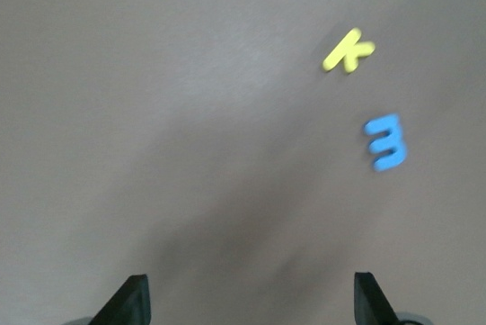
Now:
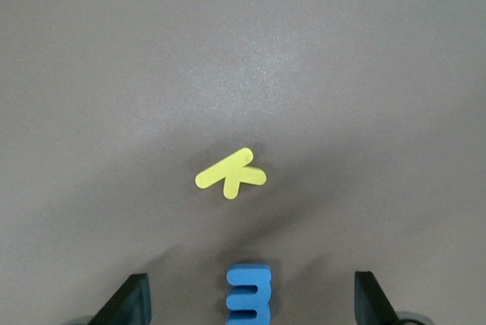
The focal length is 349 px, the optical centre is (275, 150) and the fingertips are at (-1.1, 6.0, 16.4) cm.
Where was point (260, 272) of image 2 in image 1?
[388, 119]
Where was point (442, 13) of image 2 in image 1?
out of view
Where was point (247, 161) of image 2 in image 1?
[357, 38]
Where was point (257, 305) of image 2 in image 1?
[393, 143]
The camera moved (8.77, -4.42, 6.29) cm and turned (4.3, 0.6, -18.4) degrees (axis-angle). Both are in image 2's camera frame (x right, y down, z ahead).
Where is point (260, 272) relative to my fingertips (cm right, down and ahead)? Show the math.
Same point in image 1: (388, 119)
Lens distortion: small
Corrected for the turn = (388, 119) rotated by (-4.3, -0.6, 18.4) degrees = (384, 181)
Shift in x = 384 - 260 = 124 px
Pixels from centre = 384 - 275 = 109 px
Depth = (focal length × move right - pixels from centre × move ahead) / shift = (349 × 8.77 - 109 × 6.29) / 124 = (3060.73 - 685.61) / 124 = 2375.12 / 124 = 19.2 cm
Right of the camera = (x - centre x) × depth / focal length = (260 - 275) × 19.2 / 349 = -0.8 cm
Down from the camera = (y - centre y) × depth / focal length = (272 - 150) × 19.2 / 349 = 6.7 cm
From the fingertips = (right, down, depth) - fingertips = (-0.8, 6.7, 19.2) - (-1.1, 6.0, 16.4) = (0.3, 0.7, 2.8) cm
Would closing now pinch that exact spot? no
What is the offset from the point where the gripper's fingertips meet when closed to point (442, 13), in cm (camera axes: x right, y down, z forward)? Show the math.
Same point in image 1: out of view, so can't triangulate
Estimated depth ≈ 19.6 cm
Right of the camera ≈ 9.5 cm
Down from the camera ≈ -7.8 cm
From the fingertips = (right, down, depth) - fingertips = (9.5, -7.8, 19.6) - (-1.1, 6.0, 16.4) = (10.6, -13.8, 3.2) cm
Would closing now pinch that exact spot? no
